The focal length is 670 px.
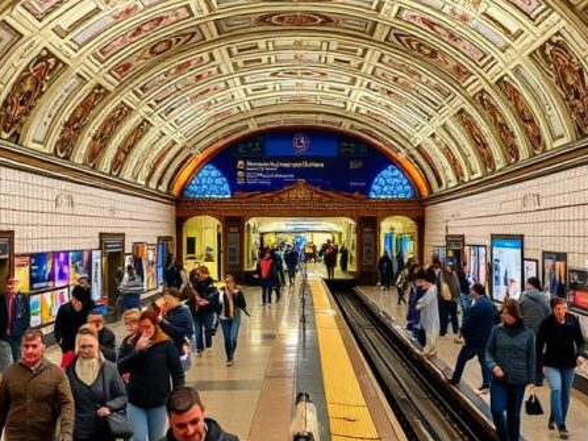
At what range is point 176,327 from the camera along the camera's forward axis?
648 cm

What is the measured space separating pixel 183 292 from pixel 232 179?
1905 cm

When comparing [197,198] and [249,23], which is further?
[197,198]

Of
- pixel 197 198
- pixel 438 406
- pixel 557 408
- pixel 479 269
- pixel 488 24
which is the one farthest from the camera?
pixel 197 198

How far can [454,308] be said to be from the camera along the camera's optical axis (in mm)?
14224

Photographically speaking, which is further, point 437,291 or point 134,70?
point 134,70

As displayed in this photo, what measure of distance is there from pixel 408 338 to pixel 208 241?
18.6 meters

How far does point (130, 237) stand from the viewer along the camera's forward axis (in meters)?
20.7

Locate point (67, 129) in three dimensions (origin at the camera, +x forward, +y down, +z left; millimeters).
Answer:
(15090, -1978, 4983)

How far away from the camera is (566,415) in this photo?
26.4ft

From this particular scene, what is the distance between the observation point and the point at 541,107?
12740mm

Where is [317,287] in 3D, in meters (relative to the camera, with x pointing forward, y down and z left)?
(22.31, 2.27, -0.81)

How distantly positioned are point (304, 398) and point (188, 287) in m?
6.42

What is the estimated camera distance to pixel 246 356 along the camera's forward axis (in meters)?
11.3

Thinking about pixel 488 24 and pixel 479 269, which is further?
pixel 479 269

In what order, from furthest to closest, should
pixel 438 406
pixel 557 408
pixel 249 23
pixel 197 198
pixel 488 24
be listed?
pixel 197 198 > pixel 249 23 > pixel 488 24 > pixel 438 406 > pixel 557 408

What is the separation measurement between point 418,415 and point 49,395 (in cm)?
662

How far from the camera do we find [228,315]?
10558 millimetres

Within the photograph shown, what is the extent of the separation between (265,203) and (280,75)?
28.0 feet

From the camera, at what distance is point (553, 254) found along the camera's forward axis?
12123mm

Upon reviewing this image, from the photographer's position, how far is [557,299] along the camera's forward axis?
23.6ft

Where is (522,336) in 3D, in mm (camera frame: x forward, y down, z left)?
(6187, 1094, -2157)

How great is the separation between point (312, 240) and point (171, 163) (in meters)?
29.9
